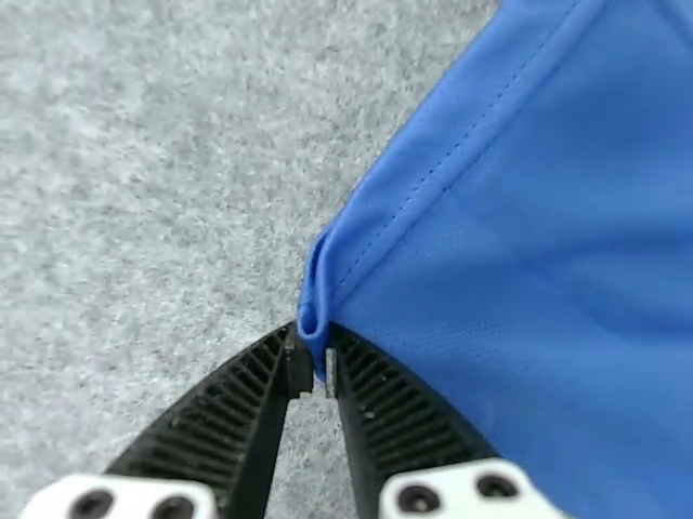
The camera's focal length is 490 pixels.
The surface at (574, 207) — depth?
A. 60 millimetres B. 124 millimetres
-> B
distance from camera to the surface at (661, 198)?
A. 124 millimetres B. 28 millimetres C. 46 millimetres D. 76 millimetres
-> A
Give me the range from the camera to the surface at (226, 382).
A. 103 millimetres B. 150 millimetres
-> A
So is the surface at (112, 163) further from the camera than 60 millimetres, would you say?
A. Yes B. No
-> A
